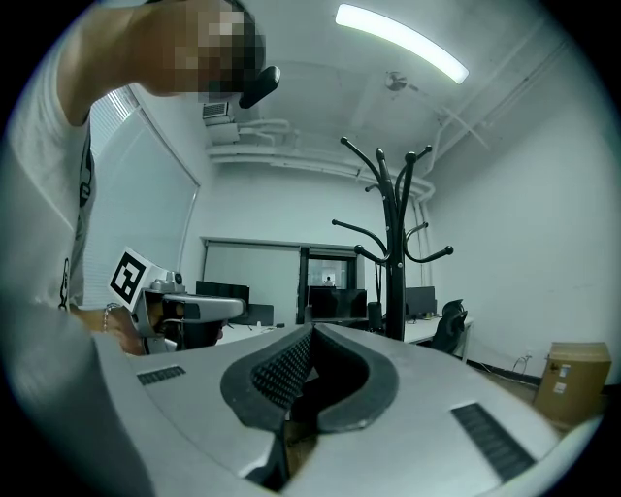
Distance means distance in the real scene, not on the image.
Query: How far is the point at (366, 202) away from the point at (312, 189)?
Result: 87.0 centimeters
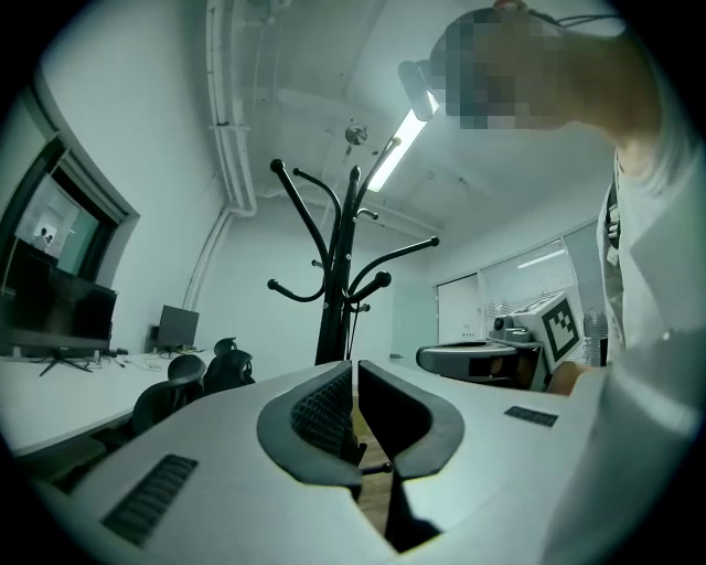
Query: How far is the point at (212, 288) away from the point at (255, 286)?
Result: 64.4 centimeters
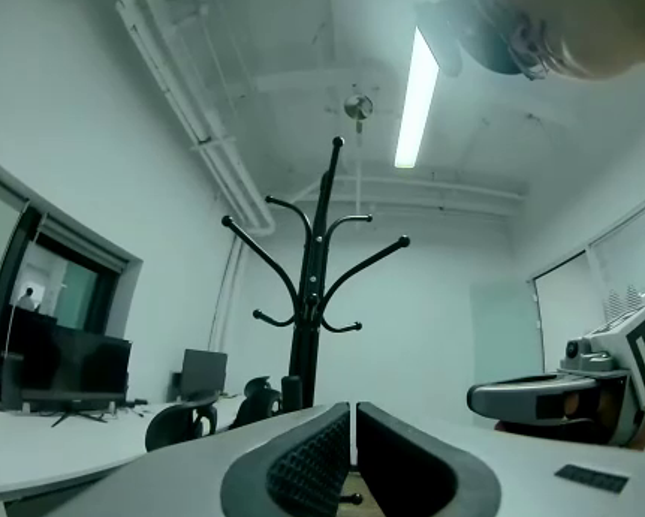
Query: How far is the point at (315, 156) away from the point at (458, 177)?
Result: 196.2 centimeters
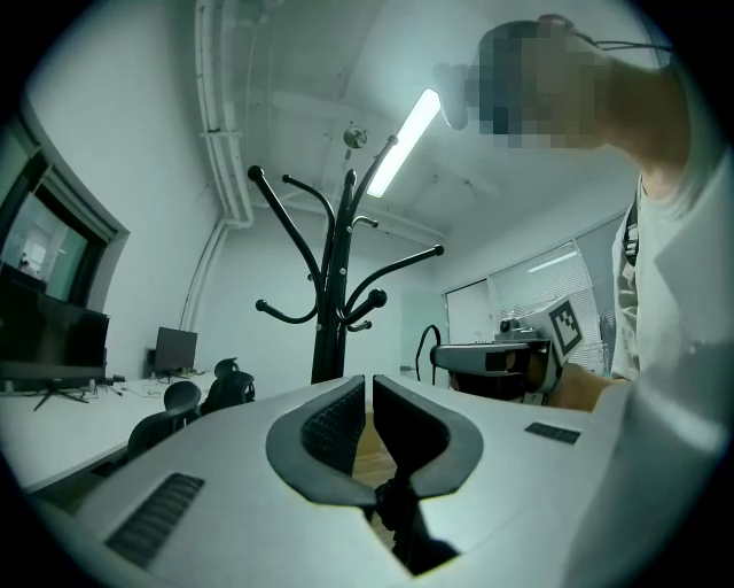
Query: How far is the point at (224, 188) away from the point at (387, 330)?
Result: 303.0 centimeters
